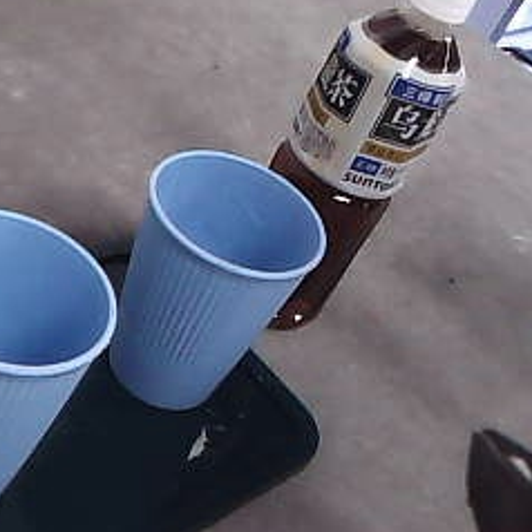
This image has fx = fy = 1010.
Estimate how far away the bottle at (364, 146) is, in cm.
49.2
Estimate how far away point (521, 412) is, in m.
0.60
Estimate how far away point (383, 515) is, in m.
0.50
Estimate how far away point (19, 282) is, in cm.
41.3
